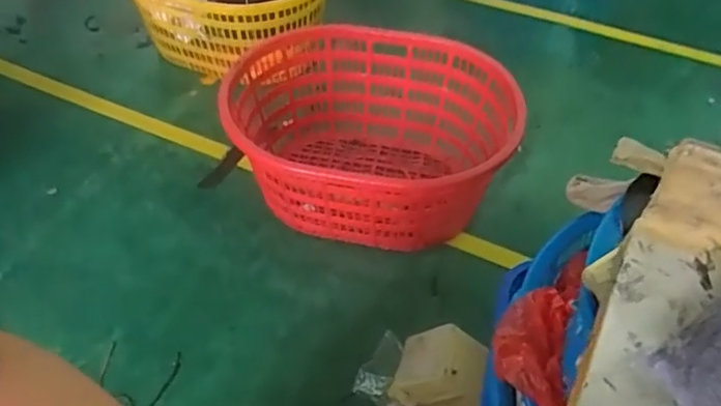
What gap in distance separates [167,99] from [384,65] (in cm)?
70.4

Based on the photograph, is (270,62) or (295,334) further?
(270,62)

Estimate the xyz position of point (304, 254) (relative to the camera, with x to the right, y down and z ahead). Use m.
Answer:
(-0.125, 0.113, 1.323)

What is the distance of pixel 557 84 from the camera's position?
63.59 inches

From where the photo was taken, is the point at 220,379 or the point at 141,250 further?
the point at 141,250

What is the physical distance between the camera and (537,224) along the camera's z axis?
1.473 meters

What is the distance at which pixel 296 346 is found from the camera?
1.212m

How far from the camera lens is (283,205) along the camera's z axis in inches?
51.68

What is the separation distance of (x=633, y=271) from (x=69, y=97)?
169.6 centimetres

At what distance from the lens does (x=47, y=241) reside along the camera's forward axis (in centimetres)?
138.7

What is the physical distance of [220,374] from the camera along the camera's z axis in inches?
46.75

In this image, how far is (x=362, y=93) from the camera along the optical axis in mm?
1490

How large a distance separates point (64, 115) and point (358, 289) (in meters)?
1.042

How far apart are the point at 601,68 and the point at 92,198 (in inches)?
56.68

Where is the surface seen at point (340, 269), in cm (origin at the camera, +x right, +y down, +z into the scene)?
(-4.4, 14.5, 129.9)

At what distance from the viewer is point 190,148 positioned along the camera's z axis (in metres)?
1.578

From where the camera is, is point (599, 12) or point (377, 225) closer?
point (377, 225)

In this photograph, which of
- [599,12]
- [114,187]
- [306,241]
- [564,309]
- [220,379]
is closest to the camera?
[564,309]

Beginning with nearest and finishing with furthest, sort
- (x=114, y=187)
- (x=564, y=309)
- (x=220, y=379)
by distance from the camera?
(x=564, y=309) → (x=220, y=379) → (x=114, y=187)

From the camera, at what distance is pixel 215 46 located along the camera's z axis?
5.454ft

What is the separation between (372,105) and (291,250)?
427mm

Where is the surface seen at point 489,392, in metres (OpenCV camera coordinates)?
(0.178, 0.261, 0.828)

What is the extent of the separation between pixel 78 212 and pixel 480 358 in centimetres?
103.3
